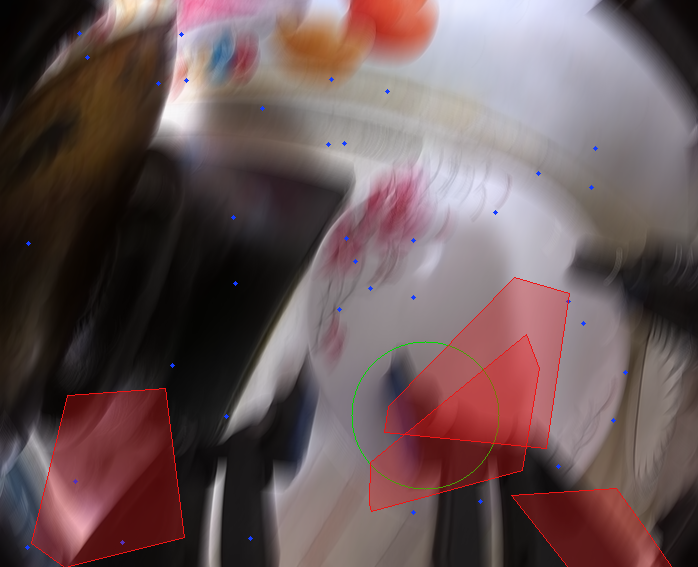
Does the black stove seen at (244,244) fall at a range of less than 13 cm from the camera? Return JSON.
{"result": false}
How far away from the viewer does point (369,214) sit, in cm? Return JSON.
{"result_cm": 14.1}
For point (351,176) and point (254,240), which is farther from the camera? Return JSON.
{"result": "point (351,176)"}
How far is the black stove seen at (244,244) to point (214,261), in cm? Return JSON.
{"result_cm": 2.3}
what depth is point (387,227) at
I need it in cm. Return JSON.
{"result_cm": 14.4}
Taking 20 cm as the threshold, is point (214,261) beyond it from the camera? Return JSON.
{"result": false}
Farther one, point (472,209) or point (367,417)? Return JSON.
{"result": "point (472,209)"}
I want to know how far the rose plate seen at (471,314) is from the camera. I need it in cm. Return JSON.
{"result_cm": 15.5}
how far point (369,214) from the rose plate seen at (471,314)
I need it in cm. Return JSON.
{"result_cm": 8.7}
